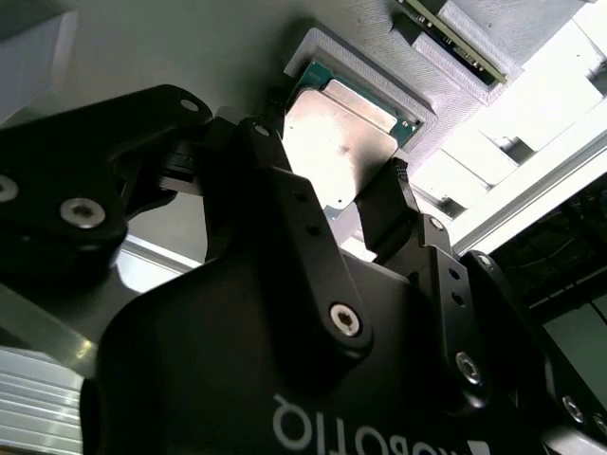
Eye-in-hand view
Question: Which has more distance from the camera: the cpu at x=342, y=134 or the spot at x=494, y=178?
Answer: spot at x=494, y=178

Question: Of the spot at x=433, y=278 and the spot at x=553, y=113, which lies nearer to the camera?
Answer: spot at x=433, y=278

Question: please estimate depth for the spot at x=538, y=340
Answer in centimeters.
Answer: 9.9

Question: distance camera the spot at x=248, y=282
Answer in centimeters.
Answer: 7.7

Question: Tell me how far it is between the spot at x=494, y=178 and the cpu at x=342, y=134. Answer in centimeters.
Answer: 8.9

